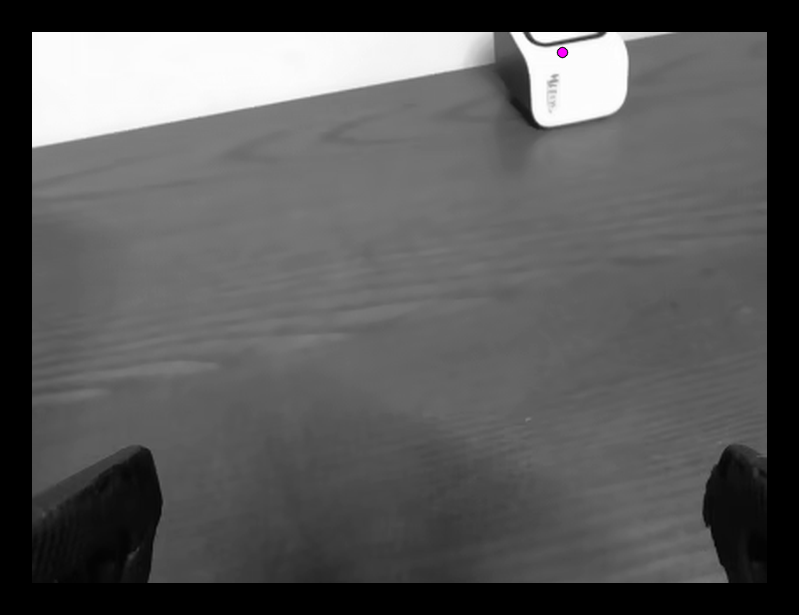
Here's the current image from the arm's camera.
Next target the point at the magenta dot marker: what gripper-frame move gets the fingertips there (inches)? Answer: right: 4.2 inches, then up: 1.5 inches, then forward: 15.9 inches
